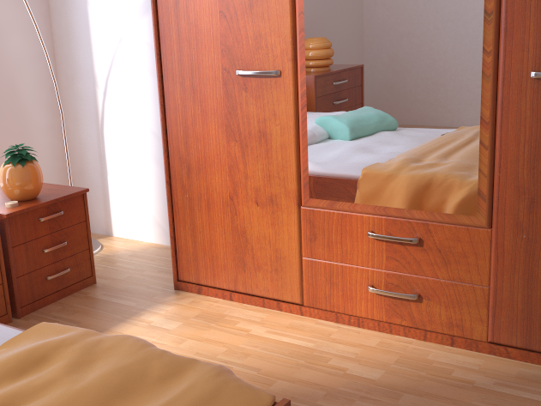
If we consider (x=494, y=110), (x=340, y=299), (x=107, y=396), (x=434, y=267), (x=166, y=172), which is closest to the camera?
(x=107, y=396)

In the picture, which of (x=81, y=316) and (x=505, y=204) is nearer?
(x=505, y=204)

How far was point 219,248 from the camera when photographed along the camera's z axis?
300cm

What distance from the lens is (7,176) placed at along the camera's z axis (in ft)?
9.67

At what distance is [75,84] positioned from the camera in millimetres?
3837

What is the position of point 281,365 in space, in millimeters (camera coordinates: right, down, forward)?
(36, 530, 2483)

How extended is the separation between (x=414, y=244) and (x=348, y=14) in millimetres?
784

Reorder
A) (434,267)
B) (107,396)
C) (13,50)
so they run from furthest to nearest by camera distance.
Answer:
(13,50)
(434,267)
(107,396)

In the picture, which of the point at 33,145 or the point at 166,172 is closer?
the point at 166,172

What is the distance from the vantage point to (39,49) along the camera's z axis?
12.4ft

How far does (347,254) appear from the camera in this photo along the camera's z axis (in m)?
2.71

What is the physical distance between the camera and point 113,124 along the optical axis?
376cm

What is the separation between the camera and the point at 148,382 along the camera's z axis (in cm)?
171

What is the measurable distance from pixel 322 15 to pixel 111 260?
1660 millimetres

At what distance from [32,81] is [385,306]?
2151 mm

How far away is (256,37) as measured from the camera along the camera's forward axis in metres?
2.68

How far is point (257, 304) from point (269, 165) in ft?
1.86

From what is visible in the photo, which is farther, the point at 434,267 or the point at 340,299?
the point at 340,299

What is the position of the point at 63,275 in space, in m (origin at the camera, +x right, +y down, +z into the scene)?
(-0.86, 0.30, 3.12)

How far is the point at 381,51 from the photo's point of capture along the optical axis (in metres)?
2.44

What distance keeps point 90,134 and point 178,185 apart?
104cm

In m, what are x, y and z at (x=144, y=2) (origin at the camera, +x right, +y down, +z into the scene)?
(-0.58, -0.92, 3.48)

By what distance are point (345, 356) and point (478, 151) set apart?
0.79m
